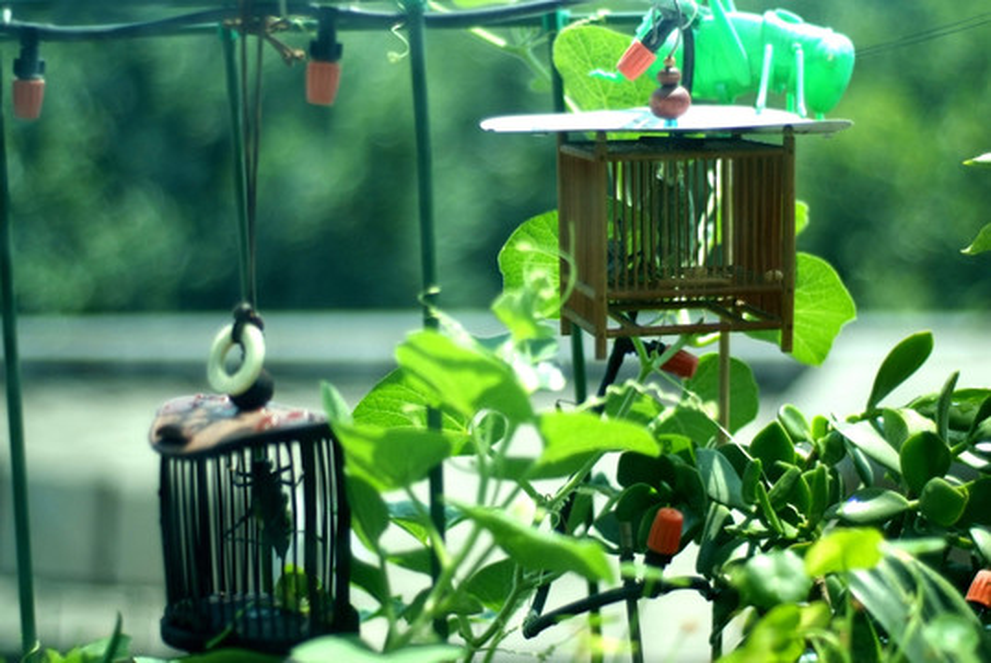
For this photo, is the black wire cage @ column 251, row 525 or the green leaf @ column 542, row 546 closer to the camera?
Answer: green leaf
What's the camera depth reading for the hanging ring @ column 244, row 369 in centimetres?
Answer: 83.0
Is the black wire cage @ column 251, row 525 more than 5 cm wide, edge to edge? True or false?
Answer: True
Looking at the hanging ring @ column 244, row 369, how wide is it in centimetres?
Answer: 3.0
